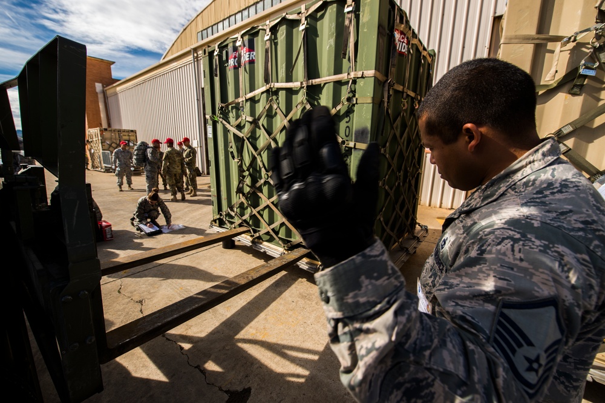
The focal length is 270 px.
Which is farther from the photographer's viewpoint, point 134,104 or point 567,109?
point 134,104

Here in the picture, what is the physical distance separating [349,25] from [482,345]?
2982 mm

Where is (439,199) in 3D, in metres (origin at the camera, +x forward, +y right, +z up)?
(7.62, 3.87, 0.04)

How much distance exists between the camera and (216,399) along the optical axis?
2031mm

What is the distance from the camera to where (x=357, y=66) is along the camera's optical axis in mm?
2789

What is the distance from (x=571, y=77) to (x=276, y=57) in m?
3.12

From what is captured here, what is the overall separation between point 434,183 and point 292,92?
5817 mm

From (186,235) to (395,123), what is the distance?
4.62 m

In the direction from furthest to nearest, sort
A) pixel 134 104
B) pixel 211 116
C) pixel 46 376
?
pixel 134 104, pixel 211 116, pixel 46 376

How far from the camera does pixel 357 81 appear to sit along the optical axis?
9.25ft

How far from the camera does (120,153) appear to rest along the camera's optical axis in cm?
1062

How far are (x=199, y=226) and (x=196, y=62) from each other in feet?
35.6

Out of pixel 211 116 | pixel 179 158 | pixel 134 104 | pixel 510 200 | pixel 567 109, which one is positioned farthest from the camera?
pixel 134 104

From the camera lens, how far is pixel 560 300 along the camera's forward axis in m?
0.68

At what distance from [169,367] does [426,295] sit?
222cm

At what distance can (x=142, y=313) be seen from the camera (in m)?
3.01

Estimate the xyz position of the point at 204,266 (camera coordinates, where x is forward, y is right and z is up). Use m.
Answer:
(4.12, -1.49, -0.99)

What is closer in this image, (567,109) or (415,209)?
(567,109)

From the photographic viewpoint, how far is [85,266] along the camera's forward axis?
51.1 inches

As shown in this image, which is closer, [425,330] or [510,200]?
[425,330]

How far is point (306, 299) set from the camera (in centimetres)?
329

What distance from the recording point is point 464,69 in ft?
3.57

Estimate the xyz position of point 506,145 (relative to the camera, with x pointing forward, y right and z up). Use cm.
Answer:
(99, 75, 21)
